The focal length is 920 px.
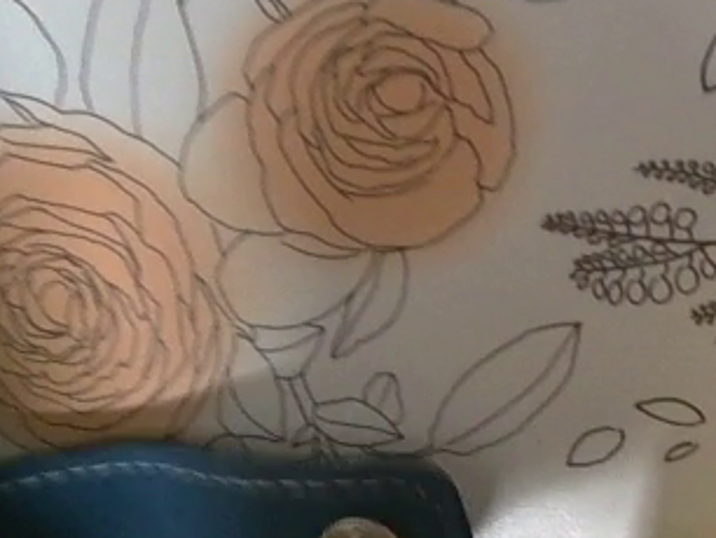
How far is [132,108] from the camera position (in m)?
0.095

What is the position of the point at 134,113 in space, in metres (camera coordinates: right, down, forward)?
(-0.022, -0.016, 0.095)

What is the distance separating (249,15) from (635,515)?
0.064 metres

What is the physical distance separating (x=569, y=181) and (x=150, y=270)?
45 millimetres

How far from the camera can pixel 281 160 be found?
0.303 feet

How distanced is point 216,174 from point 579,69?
0.124ft

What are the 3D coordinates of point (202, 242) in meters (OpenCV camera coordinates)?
(-0.016, -0.003, 0.098)

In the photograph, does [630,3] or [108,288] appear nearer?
[630,3]

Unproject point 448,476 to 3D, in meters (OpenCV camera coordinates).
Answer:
(0.010, 0.022, 0.099)

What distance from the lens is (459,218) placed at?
8.9cm

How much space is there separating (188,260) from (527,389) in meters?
0.038

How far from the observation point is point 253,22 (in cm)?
8.9

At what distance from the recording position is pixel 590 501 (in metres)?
0.096

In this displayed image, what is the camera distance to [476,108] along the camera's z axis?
8.6 cm

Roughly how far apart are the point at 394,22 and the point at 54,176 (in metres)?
0.040

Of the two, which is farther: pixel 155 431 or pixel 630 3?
pixel 155 431

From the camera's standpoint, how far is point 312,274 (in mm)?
96

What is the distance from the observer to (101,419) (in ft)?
0.356

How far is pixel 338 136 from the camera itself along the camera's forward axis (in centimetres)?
9.0

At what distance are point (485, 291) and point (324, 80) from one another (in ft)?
0.085
